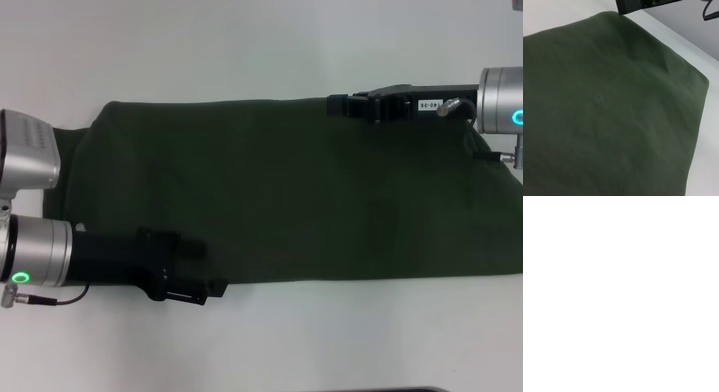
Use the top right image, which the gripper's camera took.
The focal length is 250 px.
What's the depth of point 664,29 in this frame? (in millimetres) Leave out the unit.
728
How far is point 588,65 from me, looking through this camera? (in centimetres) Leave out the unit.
32.9
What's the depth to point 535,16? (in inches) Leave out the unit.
15.1
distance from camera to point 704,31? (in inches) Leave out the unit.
30.6
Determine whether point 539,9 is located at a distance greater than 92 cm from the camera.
no
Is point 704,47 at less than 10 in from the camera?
no
